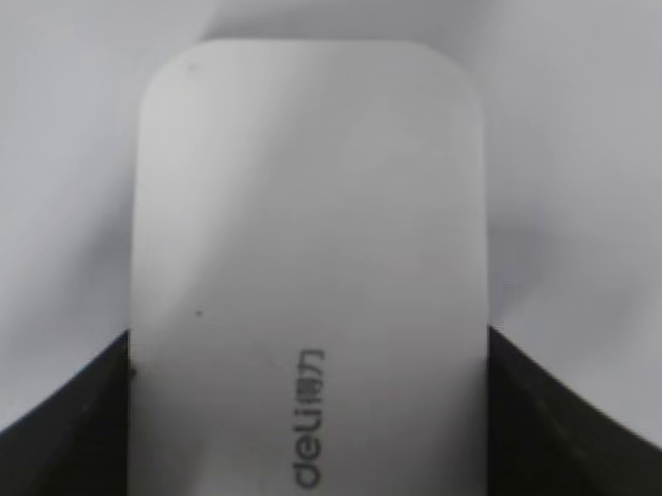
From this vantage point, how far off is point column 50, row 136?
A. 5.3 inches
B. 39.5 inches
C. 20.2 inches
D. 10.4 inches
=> A. 5.3 inches
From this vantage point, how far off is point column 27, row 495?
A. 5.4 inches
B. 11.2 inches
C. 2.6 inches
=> C. 2.6 inches
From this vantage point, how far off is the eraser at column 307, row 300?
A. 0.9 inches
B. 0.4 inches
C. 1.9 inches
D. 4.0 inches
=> D. 4.0 inches
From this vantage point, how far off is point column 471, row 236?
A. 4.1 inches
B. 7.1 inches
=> A. 4.1 inches
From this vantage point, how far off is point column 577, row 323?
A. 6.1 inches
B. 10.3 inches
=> A. 6.1 inches
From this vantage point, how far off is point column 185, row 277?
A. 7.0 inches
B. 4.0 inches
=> B. 4.0 inches
